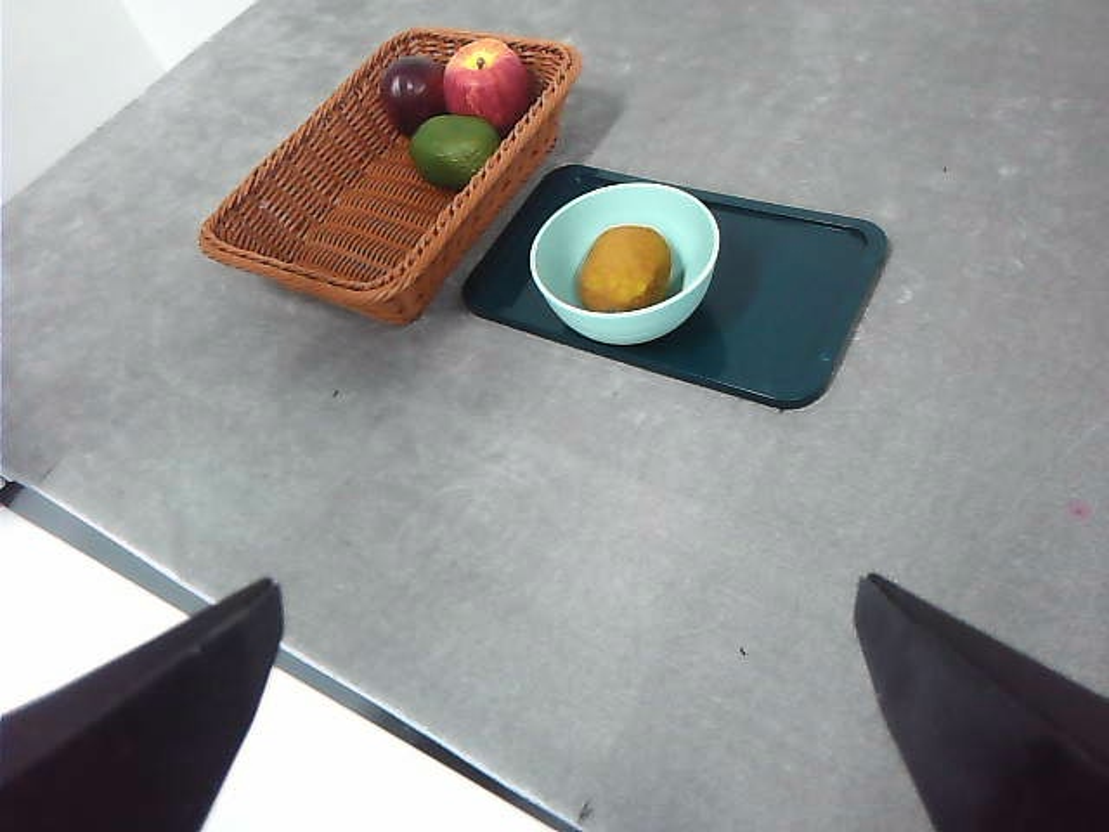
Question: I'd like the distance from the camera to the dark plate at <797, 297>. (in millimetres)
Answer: It's 515 mm away.

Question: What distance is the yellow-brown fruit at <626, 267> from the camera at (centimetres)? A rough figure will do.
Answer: Around 49 cm.

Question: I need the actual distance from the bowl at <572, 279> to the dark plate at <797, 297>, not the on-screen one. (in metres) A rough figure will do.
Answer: I'd say 0.15 m.

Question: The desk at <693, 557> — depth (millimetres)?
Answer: The desk at <693, 557> sits about 427 mm away.

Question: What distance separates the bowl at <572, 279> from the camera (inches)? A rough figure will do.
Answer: Roughly 21 in.

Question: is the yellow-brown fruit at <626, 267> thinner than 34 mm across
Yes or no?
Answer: No

